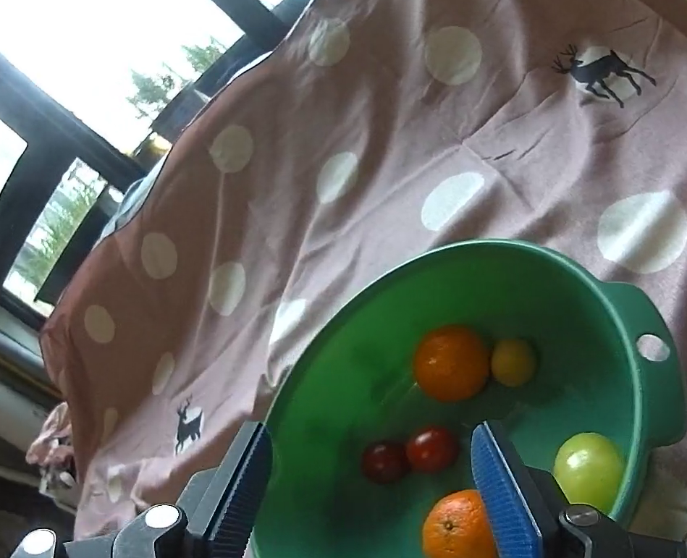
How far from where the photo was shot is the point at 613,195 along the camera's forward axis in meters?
0.266

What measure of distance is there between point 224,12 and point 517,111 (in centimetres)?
100.3

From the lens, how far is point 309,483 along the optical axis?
0.821 ft

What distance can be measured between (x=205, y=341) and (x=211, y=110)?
1.094ft

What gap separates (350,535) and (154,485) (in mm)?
279

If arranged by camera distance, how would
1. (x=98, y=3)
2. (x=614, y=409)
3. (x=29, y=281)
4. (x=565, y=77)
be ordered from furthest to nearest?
(x=29, y=281) → (x=98, y=3) → (x=565, y=77) → (x=614, y=409)

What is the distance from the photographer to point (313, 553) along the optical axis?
210mm

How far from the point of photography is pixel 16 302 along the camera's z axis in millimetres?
1279

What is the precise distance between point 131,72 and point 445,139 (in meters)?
1.136

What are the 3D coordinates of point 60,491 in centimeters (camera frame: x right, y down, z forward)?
(-61.3, 42.9, 73.0)

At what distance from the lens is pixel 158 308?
2.184 ft

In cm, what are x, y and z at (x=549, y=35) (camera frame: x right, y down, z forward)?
(20.0, -25.0, 36.7)

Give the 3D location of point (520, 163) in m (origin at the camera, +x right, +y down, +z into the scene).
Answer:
(0.150, -0.102, 0.355)

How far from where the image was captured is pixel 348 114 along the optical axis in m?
0.528

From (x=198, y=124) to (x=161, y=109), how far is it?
0.773 meters

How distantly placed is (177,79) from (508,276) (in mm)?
1305

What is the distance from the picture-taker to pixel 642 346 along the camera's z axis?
12.7 cm

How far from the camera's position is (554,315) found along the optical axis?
0.202 metres

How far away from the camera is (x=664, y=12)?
0.287 m

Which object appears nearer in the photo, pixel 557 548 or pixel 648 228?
pixel 557 548

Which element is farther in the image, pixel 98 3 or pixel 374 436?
pixel 98 3

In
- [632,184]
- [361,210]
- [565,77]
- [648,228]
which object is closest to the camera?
[648,228]
